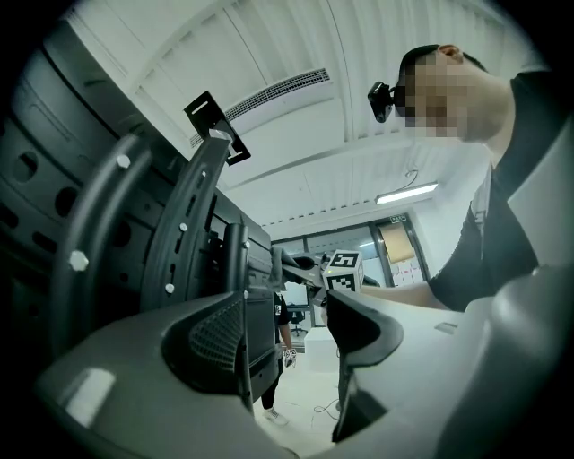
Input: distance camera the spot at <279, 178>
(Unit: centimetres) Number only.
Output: 206.5
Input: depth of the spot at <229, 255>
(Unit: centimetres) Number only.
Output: 23.5
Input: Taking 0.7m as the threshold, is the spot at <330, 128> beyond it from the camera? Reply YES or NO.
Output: YES
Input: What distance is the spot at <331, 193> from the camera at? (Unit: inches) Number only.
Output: 96.6
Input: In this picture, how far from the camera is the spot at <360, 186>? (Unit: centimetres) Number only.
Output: 229.4
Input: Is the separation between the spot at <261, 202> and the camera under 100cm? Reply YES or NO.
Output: NO
